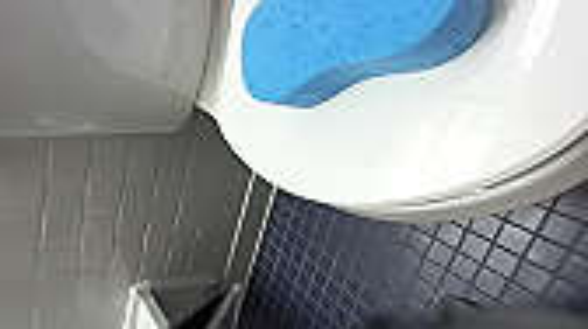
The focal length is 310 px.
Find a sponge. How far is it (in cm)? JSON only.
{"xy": [351, 43], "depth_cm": 25.9}
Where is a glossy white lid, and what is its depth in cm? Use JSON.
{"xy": [421, 148], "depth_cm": 26.9}
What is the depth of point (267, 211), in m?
1.126
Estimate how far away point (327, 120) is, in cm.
34.6
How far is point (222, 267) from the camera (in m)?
1.108
